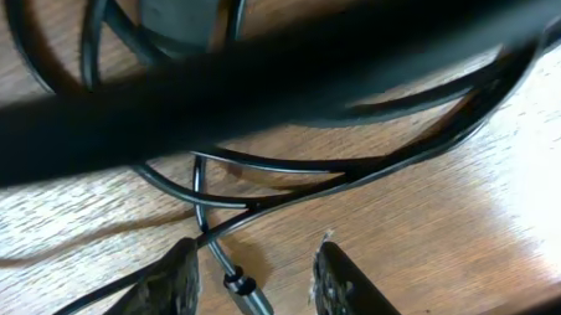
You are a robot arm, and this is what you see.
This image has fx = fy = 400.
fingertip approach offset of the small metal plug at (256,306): 27mm
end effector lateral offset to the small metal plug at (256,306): 3mm to the left
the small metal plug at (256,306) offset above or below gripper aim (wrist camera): 49mm down
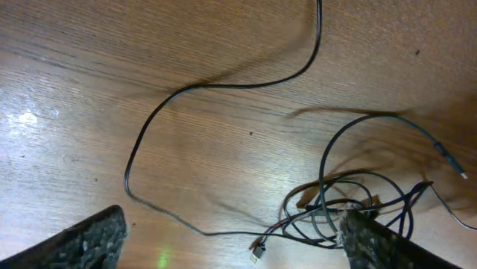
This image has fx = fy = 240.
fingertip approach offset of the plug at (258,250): 165mm
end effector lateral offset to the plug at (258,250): 29mm to the right
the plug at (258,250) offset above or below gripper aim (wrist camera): 226mm down
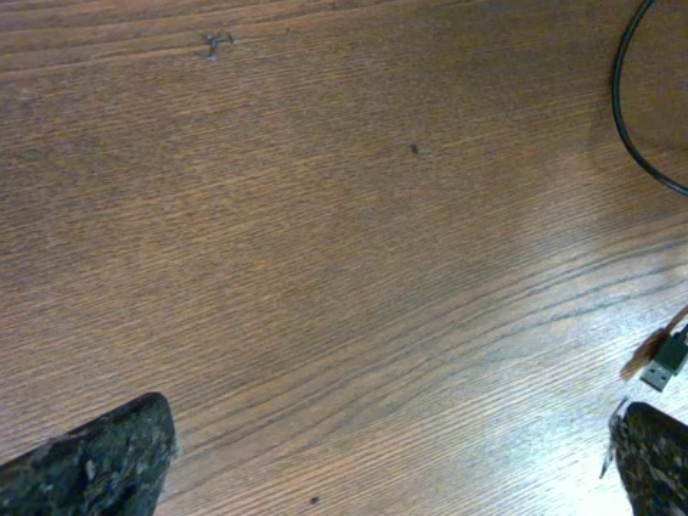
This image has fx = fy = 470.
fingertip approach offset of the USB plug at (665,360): 123mm
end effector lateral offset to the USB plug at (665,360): 136mm to the right
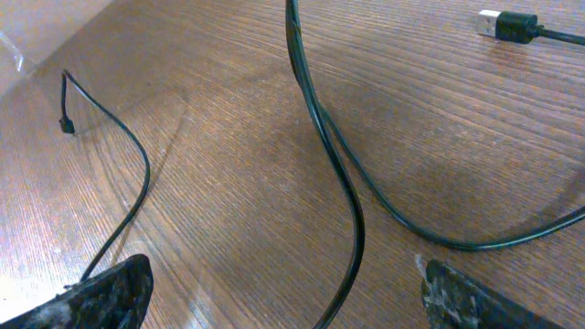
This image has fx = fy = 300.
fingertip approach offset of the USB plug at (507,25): 106mm
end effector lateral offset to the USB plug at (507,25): 118mm to the right
